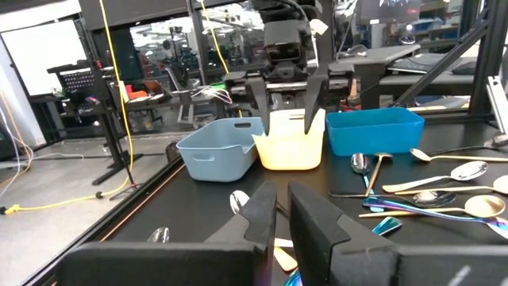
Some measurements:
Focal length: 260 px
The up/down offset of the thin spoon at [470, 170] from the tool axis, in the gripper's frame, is 4.8 inches down.
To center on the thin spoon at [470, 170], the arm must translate right.
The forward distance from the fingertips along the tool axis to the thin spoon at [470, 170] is 10.8 inches.
